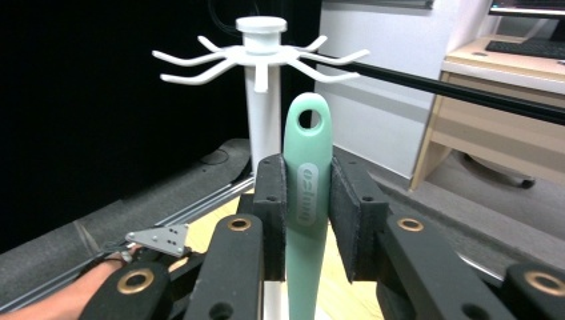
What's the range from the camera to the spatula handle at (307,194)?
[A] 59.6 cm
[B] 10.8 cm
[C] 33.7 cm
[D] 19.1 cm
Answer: [B] 10.8 cm
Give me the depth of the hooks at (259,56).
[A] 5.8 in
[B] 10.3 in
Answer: [A] 5.8 in
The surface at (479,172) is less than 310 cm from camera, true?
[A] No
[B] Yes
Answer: [B] Yes
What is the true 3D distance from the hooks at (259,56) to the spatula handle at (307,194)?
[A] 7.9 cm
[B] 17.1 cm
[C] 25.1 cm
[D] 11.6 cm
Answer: [A] 7.9 cm
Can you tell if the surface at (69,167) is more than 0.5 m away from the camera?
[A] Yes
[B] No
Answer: [A] Yes
